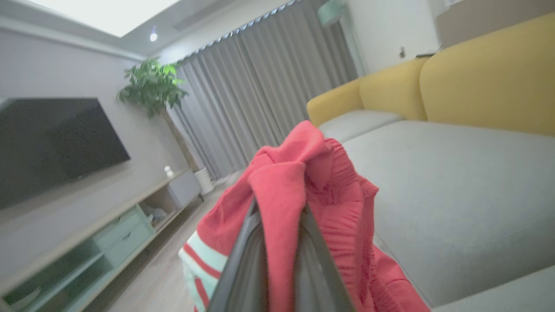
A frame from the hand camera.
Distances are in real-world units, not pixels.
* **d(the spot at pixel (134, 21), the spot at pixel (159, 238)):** 2.53 m
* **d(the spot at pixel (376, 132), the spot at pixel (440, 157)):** 0.59 m
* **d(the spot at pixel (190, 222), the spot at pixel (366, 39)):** 2.93 m
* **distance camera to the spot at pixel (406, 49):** 1.81 m
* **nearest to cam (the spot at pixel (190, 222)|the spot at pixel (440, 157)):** The spot at pixel (440, 157)
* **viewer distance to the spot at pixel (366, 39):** 2.50 m
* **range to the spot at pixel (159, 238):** 2.19 m
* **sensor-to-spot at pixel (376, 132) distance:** 1.29 m
